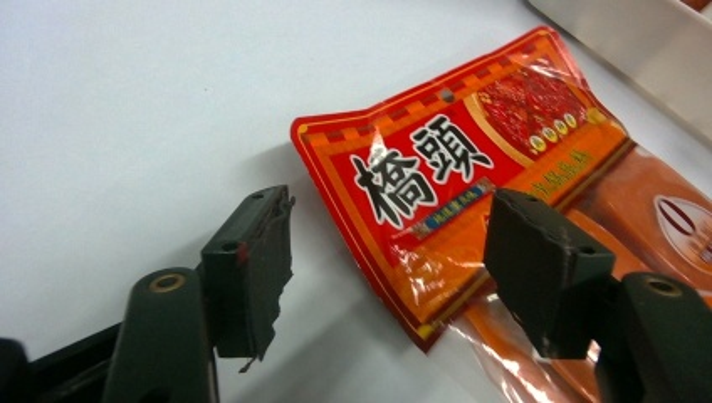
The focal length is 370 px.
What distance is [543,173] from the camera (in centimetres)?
16.3

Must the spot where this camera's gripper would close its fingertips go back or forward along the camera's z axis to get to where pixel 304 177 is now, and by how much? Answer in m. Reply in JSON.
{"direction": "forward", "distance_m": 0.035}

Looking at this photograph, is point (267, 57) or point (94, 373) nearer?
point (94, 373)

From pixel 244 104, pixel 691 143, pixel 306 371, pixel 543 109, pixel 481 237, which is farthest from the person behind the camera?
pixel 691 143

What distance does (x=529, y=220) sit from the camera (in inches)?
3.22

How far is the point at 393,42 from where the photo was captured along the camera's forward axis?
210 mm

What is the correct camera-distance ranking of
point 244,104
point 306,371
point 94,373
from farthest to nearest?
point 244,104, point 306,371, point 94,373

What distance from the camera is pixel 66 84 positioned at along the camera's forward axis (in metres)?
0.14

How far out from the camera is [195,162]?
14.0 cm

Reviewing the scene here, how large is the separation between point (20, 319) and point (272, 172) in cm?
8.8

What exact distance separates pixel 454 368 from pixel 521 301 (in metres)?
0.05

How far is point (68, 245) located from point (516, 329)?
0.15 meters

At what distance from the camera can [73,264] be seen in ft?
0.37

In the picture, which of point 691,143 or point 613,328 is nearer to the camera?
point 613,328

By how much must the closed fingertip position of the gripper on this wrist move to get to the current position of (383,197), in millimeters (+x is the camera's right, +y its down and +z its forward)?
(1, -9, 25)

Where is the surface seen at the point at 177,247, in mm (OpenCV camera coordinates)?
(-60, 15, 122)

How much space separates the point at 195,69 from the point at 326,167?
0.290ft

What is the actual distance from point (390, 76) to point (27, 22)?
165 mm

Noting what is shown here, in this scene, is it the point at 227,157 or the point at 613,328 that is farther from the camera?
the point at 227,157

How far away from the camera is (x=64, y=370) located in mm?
60

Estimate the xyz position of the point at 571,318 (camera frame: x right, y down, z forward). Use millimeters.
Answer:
(43, 23, 72)

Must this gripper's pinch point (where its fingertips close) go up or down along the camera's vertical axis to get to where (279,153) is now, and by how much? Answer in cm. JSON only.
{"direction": "up", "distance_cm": 2.8}

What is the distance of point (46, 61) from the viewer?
5.87 inches

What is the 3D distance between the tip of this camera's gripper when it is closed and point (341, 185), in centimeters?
2.4

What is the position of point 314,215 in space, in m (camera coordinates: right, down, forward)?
(-0.016, 0.005, 0.140)

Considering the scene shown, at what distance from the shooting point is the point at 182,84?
15.9 centimetres

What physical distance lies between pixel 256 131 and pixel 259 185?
2.7 cm
